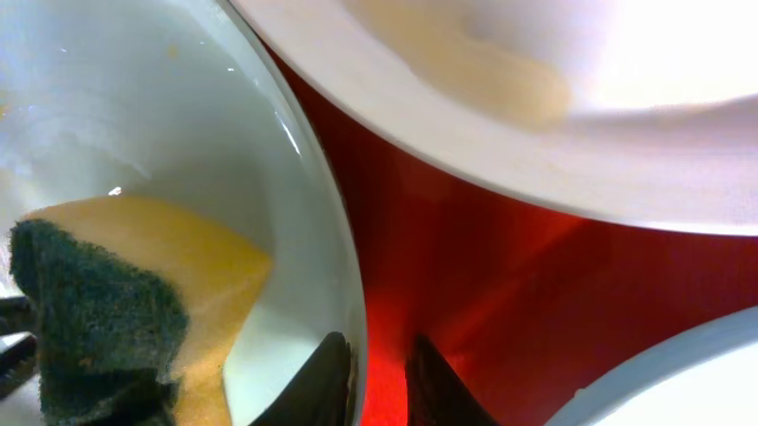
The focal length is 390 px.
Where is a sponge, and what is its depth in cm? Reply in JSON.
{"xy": [140, 278], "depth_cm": 7.7}
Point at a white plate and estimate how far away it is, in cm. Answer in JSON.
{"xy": [151, 108], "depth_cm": 10.2}
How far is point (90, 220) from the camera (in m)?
0.088
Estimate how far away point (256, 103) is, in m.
0.092
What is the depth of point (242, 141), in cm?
9.6
